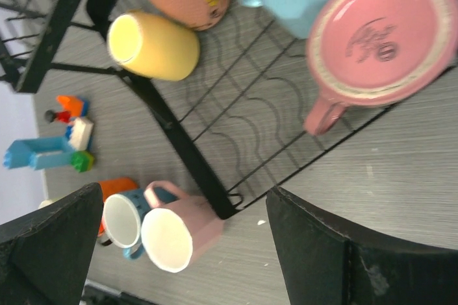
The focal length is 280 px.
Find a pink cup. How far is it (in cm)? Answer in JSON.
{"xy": [182, 226], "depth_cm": 35.1}
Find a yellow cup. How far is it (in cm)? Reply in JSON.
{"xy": [153, 46], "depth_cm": 32.9}
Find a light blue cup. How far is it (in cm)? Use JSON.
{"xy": [127, 208], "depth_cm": 43.0}
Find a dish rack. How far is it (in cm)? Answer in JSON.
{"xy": [251, 75], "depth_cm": 36.0}
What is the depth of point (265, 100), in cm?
35.4
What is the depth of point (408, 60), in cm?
17.5
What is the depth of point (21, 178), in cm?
76.6
